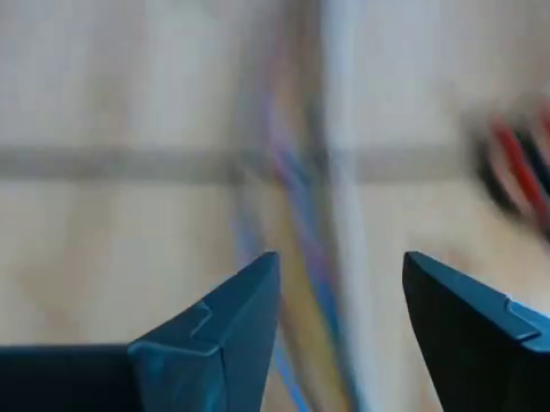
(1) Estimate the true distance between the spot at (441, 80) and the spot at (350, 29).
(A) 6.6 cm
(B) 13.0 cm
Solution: (A)
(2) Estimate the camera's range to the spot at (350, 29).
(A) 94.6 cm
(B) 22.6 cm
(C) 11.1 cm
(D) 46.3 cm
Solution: (B)
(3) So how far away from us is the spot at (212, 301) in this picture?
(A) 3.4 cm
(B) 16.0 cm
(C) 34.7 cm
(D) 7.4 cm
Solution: (D)
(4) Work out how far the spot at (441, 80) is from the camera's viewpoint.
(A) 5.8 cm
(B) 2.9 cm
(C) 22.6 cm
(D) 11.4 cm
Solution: (C)
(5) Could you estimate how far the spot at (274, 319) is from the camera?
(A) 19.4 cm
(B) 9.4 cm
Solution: (B)
